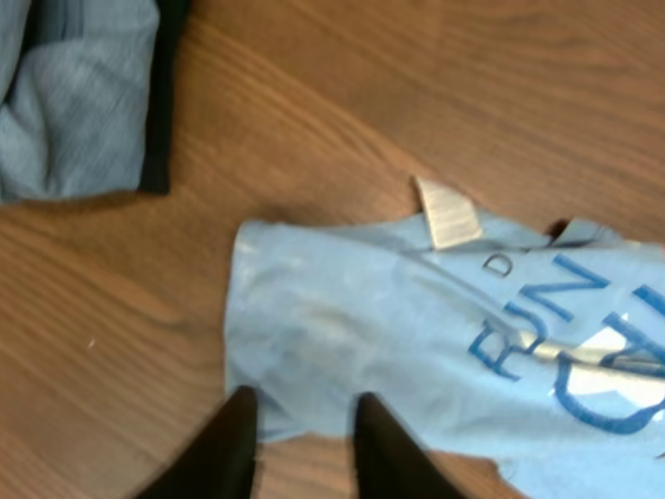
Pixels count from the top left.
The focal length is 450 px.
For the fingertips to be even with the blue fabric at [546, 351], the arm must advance 0.142 m.
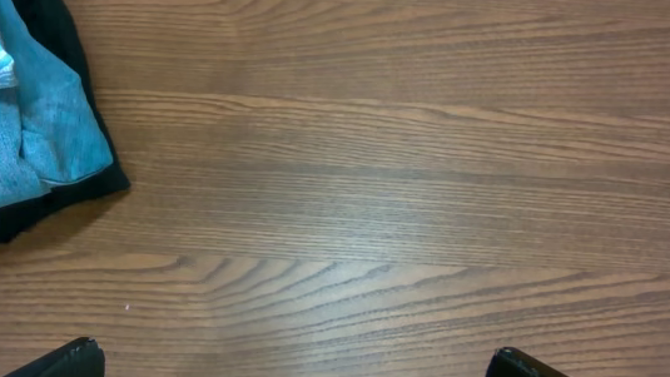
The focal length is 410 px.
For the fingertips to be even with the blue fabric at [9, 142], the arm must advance 0.169 m.
